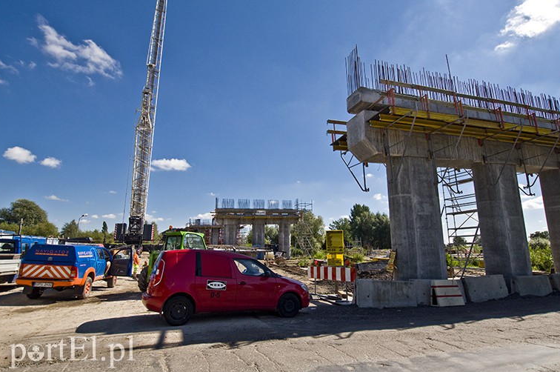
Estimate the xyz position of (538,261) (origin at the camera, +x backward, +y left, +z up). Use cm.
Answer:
(-1962, -1638, -478)

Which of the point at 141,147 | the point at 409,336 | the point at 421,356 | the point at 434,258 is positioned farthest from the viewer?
the point at 141,147

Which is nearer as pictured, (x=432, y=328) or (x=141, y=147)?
(x=432, y=328)

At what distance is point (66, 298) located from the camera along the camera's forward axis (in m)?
11.0

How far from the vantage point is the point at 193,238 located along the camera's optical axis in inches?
463

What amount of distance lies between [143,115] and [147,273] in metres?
41.3

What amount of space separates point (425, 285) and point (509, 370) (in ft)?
18.6

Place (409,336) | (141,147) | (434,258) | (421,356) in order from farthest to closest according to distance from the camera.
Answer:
1. (141,147)
2. (434,258)
3. (409,336)
4. (421,356)

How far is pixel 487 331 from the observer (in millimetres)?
6481

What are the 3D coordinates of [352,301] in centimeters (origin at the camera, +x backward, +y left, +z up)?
(-967, -224, -359)

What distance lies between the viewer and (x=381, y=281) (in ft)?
30.8

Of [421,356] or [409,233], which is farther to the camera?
[409,233]

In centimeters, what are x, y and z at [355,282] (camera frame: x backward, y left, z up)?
(-943, -229, -292)

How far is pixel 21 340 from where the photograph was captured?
5.78 m

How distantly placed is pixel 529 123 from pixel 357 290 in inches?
411

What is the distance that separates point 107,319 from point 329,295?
6886 millimetres

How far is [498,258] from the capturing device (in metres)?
11.8

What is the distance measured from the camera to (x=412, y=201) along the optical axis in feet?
34.2

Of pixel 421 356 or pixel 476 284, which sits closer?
pixel 421 356

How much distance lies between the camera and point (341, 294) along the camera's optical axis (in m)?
11.4

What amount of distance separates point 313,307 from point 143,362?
554 cm

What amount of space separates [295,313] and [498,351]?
4231 mm

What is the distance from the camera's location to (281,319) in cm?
751
